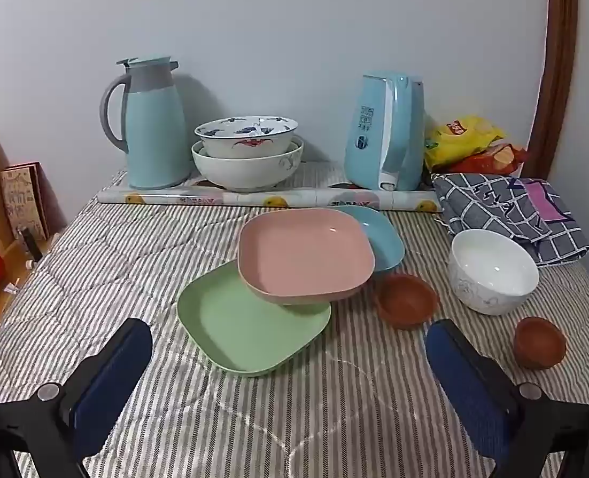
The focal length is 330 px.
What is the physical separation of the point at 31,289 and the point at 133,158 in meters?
0.30

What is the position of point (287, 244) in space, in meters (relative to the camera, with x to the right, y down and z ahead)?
(-0.008, 0.007, 0.397)

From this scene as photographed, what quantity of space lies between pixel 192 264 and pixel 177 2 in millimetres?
500

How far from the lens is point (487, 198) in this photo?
18.55 inches

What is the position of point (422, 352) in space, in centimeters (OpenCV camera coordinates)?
(13.4, 11.9, 31.2)

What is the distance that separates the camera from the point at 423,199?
50.9 centimetres

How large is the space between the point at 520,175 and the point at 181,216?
80.4 cm

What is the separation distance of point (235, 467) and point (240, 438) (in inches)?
1.10

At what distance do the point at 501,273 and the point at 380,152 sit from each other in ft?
0.89

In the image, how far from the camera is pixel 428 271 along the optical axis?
414 mm

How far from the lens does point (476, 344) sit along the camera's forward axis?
31.5 centimetres

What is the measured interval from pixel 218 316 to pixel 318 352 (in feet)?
0.38

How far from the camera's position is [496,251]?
0.38 metres

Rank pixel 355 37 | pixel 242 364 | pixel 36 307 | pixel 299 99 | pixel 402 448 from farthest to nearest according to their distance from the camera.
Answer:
pixel 299 99
pixel 355 37
pixel 36 307
pixel 242 364
pixel 402 448

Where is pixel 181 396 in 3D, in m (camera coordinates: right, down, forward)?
(-0.104, 0.148, 0.269)

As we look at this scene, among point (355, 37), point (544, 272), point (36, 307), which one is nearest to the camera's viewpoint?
point (36, 307)

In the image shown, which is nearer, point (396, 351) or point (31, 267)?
point (396, 351)

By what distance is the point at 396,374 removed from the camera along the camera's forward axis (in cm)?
29.3

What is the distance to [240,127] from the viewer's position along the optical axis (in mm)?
616

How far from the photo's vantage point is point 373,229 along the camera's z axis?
46.4 cm

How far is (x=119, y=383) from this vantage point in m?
0.07

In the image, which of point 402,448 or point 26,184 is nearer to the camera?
point 402,448

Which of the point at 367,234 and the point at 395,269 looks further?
the point at 367,234
